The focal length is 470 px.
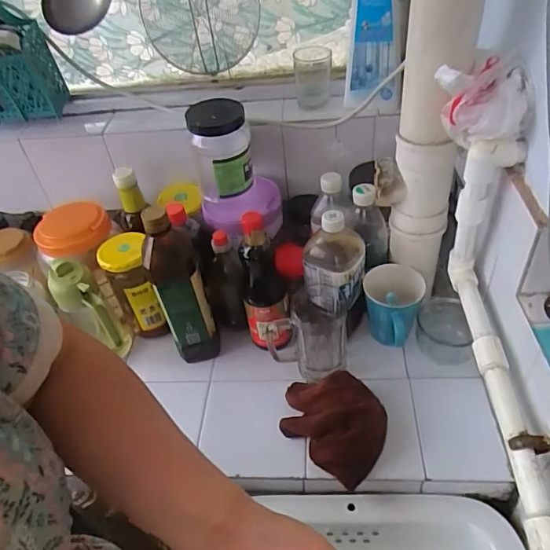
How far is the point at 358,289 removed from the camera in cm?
70.8

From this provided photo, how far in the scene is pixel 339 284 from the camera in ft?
2.168

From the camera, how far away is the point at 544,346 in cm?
50.3

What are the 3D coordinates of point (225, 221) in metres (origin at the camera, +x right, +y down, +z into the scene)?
(-0.076, -0.082, 0.721)

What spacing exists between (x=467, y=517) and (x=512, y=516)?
0.195 ft

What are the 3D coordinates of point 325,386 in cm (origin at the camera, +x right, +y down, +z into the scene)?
(6.8, 15.0, 63.1)

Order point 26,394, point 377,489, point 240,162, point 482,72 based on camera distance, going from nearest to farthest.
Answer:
point 26,394
point 482,72
point 377,489
point 240,162

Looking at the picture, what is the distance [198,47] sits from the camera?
0.757 metres

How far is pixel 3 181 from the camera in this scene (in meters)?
0.852

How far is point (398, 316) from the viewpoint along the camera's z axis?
647 millimetres

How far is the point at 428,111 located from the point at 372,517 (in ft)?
1.664

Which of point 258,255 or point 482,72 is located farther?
point 258,255

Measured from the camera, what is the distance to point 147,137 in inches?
30.72

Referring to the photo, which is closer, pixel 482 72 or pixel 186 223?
pixel 482 72

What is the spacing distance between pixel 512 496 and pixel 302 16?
729mm

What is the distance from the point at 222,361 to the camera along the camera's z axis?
749 millimetres

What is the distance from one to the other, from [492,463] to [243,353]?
1.240ft

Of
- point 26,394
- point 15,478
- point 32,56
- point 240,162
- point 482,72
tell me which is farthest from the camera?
point 32,56

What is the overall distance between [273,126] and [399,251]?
27.4cm

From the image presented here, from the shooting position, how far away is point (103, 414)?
1.159 feet

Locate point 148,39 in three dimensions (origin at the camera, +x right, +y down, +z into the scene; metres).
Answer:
(-0.201, -0.374, 0.749)

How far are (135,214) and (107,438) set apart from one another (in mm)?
488
